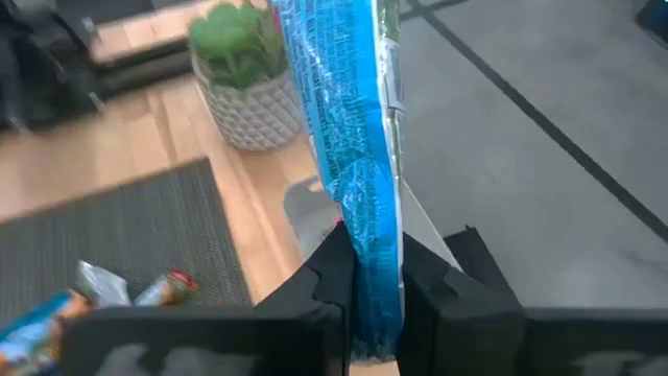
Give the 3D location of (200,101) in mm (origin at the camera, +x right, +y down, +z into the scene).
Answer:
(-212, -137, 546)

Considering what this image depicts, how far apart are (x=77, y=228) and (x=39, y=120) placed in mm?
195

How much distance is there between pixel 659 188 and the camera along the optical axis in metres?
1.521

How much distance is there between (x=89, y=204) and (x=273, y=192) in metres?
0.247

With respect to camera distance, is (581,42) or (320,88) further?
(581,42)

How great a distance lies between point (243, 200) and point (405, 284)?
40.8 cm

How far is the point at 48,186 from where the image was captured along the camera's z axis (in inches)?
18.18

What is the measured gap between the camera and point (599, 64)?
6.328 ft

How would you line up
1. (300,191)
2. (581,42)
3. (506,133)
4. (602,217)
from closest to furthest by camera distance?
(300,191), (602,217), (506,133), (581,42)

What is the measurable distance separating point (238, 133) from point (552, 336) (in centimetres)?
45.8

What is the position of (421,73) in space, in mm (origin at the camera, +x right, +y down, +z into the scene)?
(492, -623, 1862)

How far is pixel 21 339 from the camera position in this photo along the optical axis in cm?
33.4

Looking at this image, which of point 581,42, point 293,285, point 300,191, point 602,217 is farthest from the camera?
point 581,42

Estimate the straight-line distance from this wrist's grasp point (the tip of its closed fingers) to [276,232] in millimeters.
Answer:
344

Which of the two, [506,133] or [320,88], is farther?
[506,133]

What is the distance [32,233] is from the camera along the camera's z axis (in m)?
0.427

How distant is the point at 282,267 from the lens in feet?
1.369

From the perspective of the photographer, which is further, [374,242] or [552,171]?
[552,171]

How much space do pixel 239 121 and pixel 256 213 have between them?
0.122 metres

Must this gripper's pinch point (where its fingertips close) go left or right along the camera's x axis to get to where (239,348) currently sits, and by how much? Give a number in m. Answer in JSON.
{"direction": "left", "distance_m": 0.020}

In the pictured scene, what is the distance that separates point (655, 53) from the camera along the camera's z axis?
1.982 meters

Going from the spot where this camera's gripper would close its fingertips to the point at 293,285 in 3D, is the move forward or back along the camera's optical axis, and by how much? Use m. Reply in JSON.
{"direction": "back", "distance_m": 0.043}

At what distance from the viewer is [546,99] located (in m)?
1.781

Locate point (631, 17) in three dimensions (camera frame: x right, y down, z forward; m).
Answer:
(1.923, -1.085, 2.151)

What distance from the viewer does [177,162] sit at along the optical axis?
0.488 metres

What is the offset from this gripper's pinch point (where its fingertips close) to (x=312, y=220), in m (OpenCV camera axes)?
(-0.036, 0.026, 0.336)

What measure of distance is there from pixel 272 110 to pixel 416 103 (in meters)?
1.453
